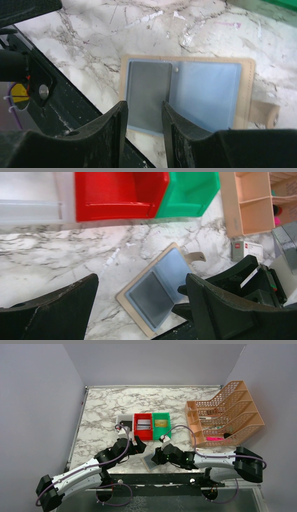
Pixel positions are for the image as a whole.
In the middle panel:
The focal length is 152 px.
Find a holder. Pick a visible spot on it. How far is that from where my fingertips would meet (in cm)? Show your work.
Where the fingertips would meet: at (142, 277), depth ≈ 14.9 cm
Holder: at (168, 266), depth ≈ 29.0 cm
Forward = object depth - fingertip depth = 29.0 - 14.9 = 14.1 cm
Right of the fingertips ≈ 4.3 cm
Down from the fingertips ≈ -0.2 cm
Total distance = sqrt(forward^2 + right^2 + down^2) = sqrt(14.1^2 + 4.3^2 + (-0.2)^2) = 14.7 cm
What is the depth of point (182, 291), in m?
0.257
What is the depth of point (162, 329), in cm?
29.0
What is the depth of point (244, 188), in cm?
40.5
